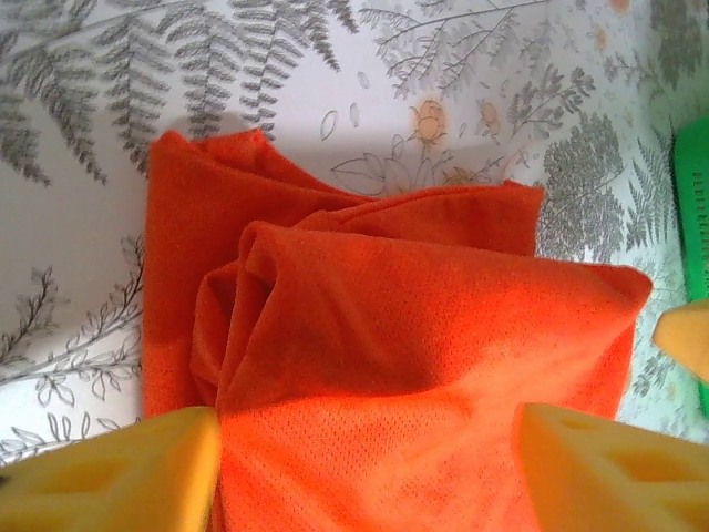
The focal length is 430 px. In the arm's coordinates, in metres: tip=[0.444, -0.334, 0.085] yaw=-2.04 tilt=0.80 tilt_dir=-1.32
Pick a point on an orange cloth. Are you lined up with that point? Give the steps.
Orange cloth: pixel (366, 340)
Going straight down, the gripper lands at: (356, 420)
Offset right in the image ≈ 0.003 m
Offset up in the image ≈ 0.017 m
Image right, in the arm's axes = (cos(yaw), sin(yaw)) = (cos(-2.04), sin(-2.04)) = (-0.452, -0.892)
Image up, in the arm's axes = (-sin(yaw), cos(yaw)) = (0.892, -0.452)
Move = offset right × image right + offset up × image up = 0.003 × (-0.452, -0.892) + 0.017 × (0.892, -0.452) = (0.014, -0.010) m
Target = tip + move = (0.444, -0.334) + (0.014, -0.010) = (0.458, -0.344) m
Distance to move = √(0.014² + (-0.010)²) = 0.017 m
Lined up (within 0.02 m)? 0.017 < 0.02, so yes
